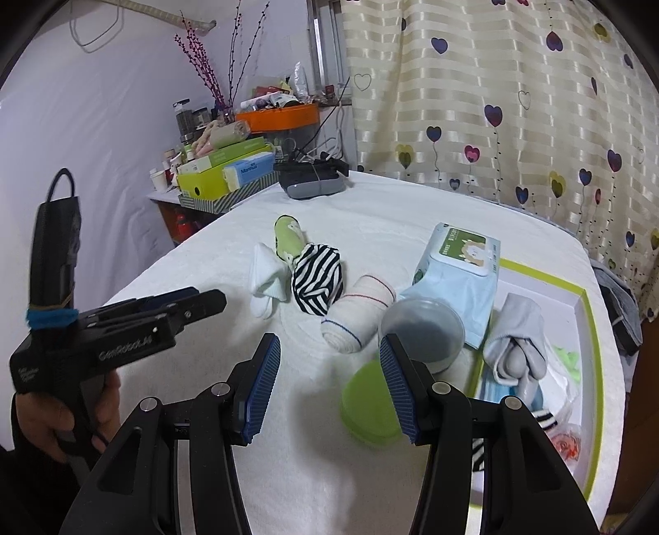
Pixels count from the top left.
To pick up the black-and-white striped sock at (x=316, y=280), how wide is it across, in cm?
~5.7 cm
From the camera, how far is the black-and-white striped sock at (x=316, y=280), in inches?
~10.9 in
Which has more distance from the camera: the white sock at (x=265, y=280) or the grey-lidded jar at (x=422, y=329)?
The white sock
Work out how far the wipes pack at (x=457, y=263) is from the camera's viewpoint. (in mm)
~218 mm
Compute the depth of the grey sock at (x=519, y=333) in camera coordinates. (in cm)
~14.3 cm
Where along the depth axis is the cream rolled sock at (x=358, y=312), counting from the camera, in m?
~0.221 m
